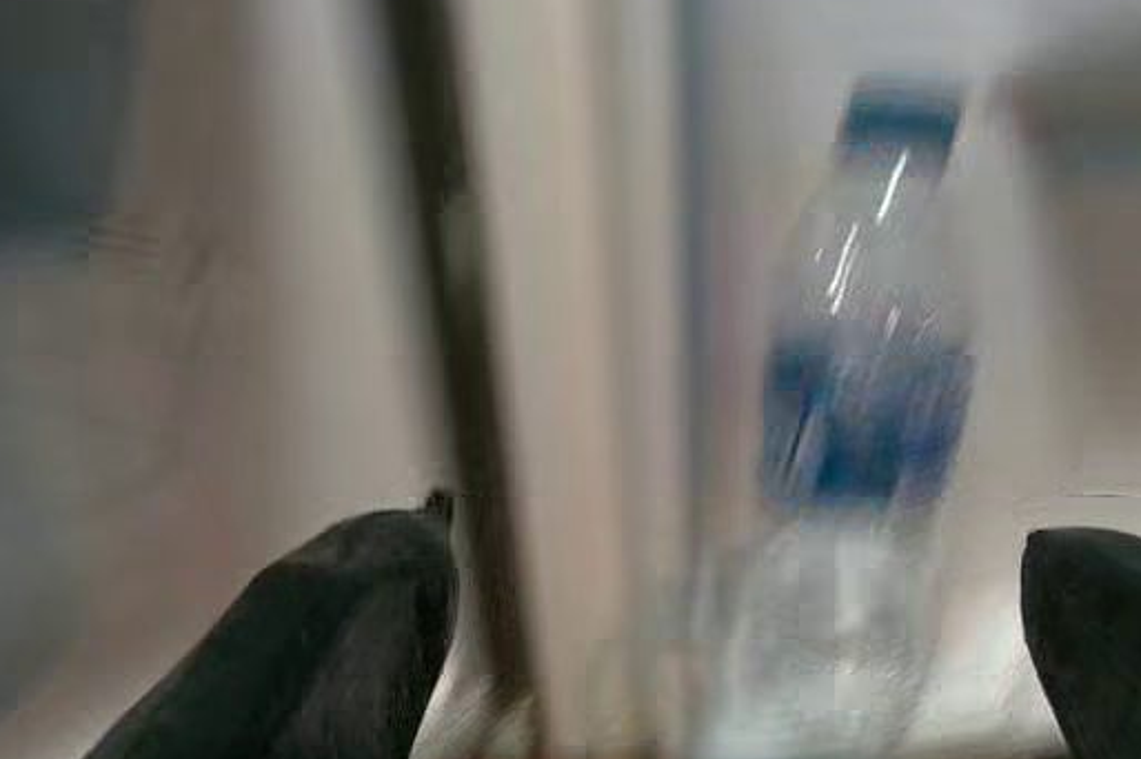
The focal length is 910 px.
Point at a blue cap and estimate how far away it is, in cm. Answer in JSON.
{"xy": [931, 123], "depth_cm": 26.6}
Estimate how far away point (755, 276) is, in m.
0.287
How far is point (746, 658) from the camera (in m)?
0.325
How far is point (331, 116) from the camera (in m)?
0.284
